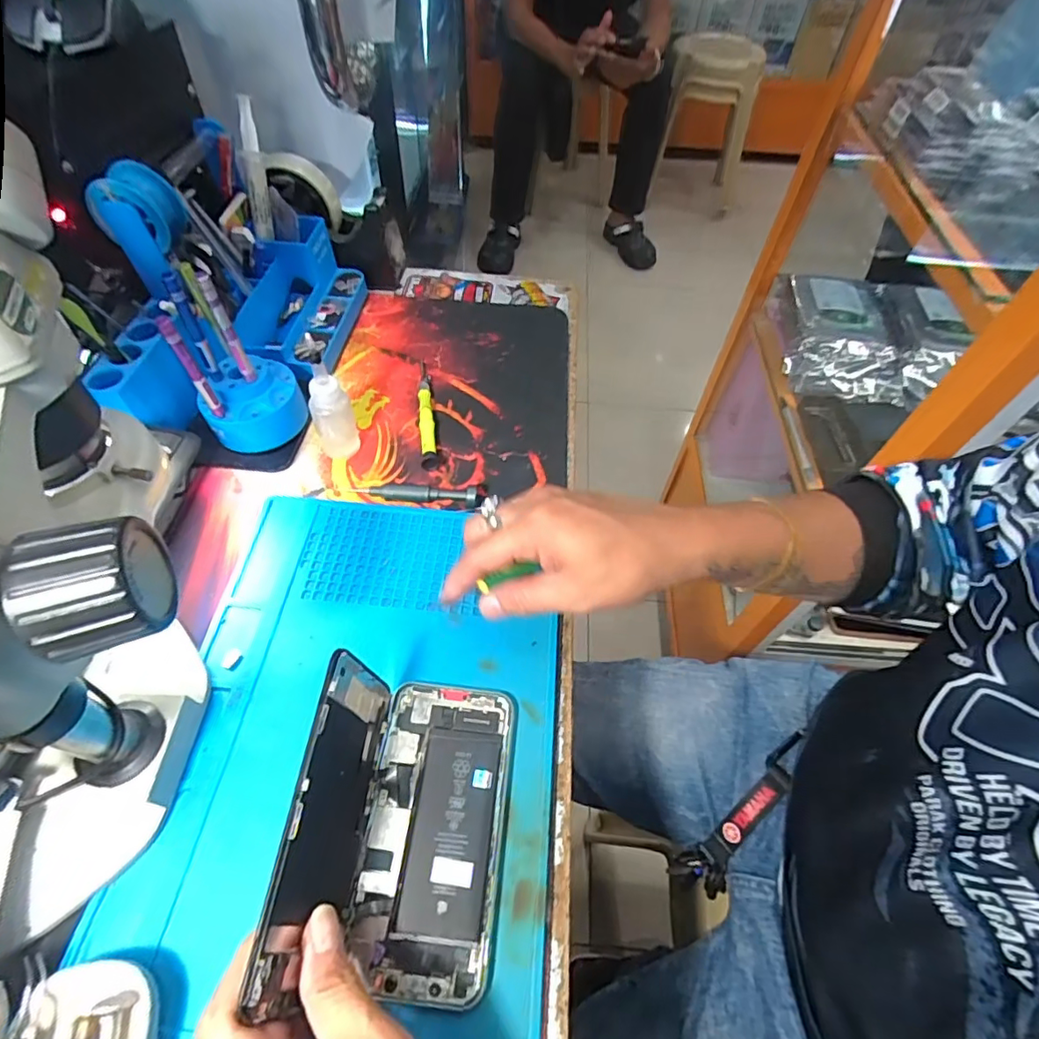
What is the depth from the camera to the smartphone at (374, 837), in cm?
27.5
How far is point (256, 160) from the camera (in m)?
0.499
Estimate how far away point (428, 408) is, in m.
0.482
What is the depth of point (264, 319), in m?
0.388
